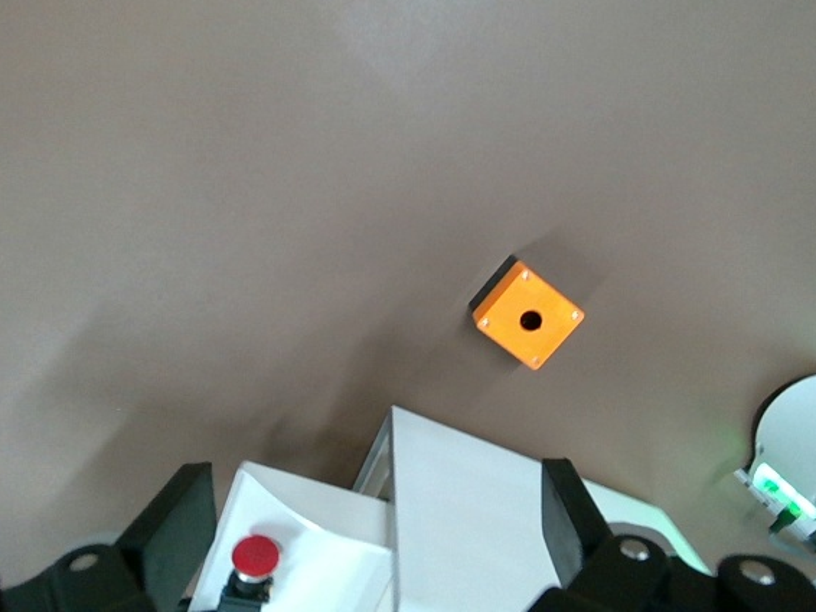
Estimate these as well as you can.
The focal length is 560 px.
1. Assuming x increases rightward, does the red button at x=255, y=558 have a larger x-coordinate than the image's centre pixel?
no
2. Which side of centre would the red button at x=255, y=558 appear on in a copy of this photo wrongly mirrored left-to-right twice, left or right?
left
